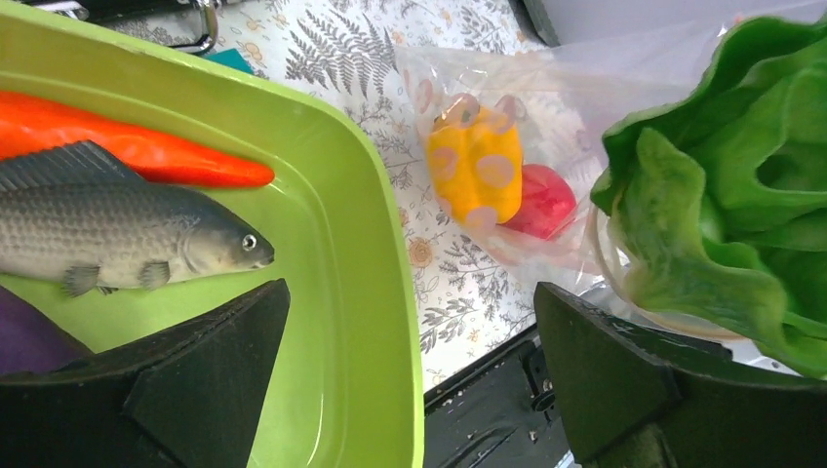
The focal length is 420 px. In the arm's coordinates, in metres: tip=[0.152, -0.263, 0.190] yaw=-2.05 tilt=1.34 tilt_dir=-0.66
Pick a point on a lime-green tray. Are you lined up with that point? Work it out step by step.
Lime-green tray: pixel (342, 419)
Spot straight below the gripper: (248, 349)
Offset right in the image: about 0.066 m
Offset up in the image: about -0.043 m
Image right, in the arm's axes = (cos(yaw), sin(yaw)) = (cos(-2.05), sin(-2.05)) = (-0.461, -0.887)
Image up, in the arm's axes = (-sin(yaw), cos(yaw)) = (0.887, -0.461)
Move = offset right * image right + offset up * image up = 0.066 * (-0.461, -0.887) + (-0.043) * (0.887, -0.461) = (-0.069, -0.039) m
New position = tip + move = (0.152, -0.263) + (-0.069, -0.039) = (0.083, -0.302) m
Length of the move = sqrt((-0.069)^2 + (-0.039)^2) = 0.079 m
Lined up (within 0.02 m)? 0.079 >= 0.02, so no
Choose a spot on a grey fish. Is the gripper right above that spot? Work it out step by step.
Grey fish: pixel (107, 231)
Spot straight below the gripper: (248, 349)
Offset right in the image: about -0.093 m
Offset up in the image: about 0.046 m
Image right, in the arm's axes = (cos(yaw), sin(yaw)) = (cos(-2.05), sin(-2.05)) = (-0.461, -0.887)
Image up, in the arm's axes = (-sin(yaw), cos(yaw)) = (0.887, -0.461)
Move = offset right * image right + offset up * image up = -0.093 * (-0.461, -0.887) + 0.046 * (0.887, -0.461) = (0.084, 0.061) m
New position = tip + move = (0.152, -0.263) + (0.084, 0.061) = (0.236, -0.202) m
Length of the move = sqrt(0.084^2 + 0.061^2) = 0.104 m
Lined up (within 0.02 m)? 0.104 >= 0.02, so no
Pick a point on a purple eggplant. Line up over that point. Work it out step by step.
Purple eggplant: pixel (38, 348)
Spot straight below the gripper: (248, 349)
Offset right in the image: about -0.104 m
Offset up in the image: about -0.014 m
Image right, in the arm's axes = (cos(yaw), sin(yaw)) = (cos(-2.05), sin(-2.05)) = (-0.461, -0.887)
Image up, in the arm's axes = (-sin(yaw), cos(yaw)) = (0.887, -0.461)
Move = offset right * image right + offset up * image up = -0.104 * (-0.461, -0.887) + (-0.014) * (0.887, -0.461) = (0.036, 0.099) m
New position = tip + move = (0.152, -0.263) + (0.036, 0.099) = (0.188, -0.164) m
Length of the move = sqrt(0.036^2 + 0.099^2) = 0.105 m
Lined up to begin with (within 0.02 m)? 0.105 >= 0.02, so no
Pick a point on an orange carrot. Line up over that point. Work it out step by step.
Orange carrot: pixel (41, 124)
Spot straight below the gripper: (248, 349)
Offset right in the image: about -0.133 m
Offset up in the image: about 0.095 m
Image right, in the arm's axes = (cos(yaw), sin(yaw)) = (cos(-2.05), sin(-2.05)) = (-0.461, -0.887)
Image up, in the arm's axes = (-sin(yaw), cos(yaw)) = (0.887, -0.461)
Move = offset right * image right + offset up * image up = -0.133 * (-0.461, -0.887) + 0.095 * (0.887, -0.461) = (0.146, 0.074) m
New position = tip + move = (0.152, -0.263) + (0.146, 0.074) = (0.298, -0.189) m
Length of the move = sqrt(0.146^2 + 0.074^2) = 0.164 m
Lined up to begin with (within 0.02 m)? 0.164 >= 0.02, so no
